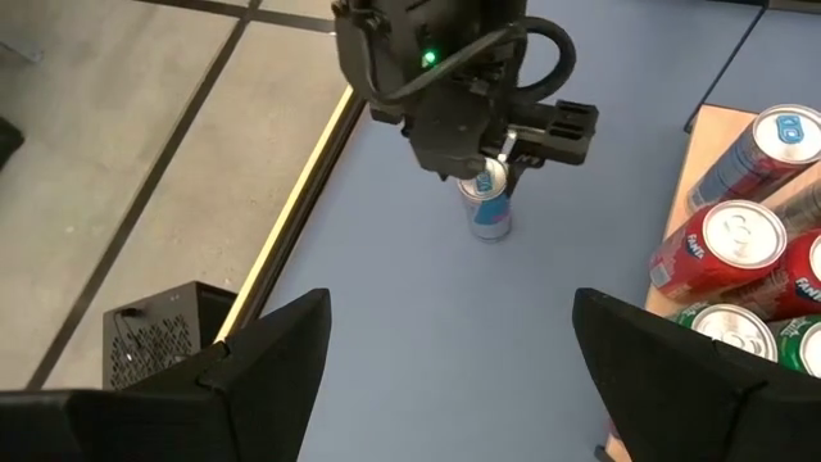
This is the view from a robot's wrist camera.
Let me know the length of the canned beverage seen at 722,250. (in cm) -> Around 11.4 centimetres long.
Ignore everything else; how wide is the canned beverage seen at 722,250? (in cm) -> Approximately 6.5 centimetres.
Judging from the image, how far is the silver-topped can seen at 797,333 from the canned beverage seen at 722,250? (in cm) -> ~7.0 centimetres
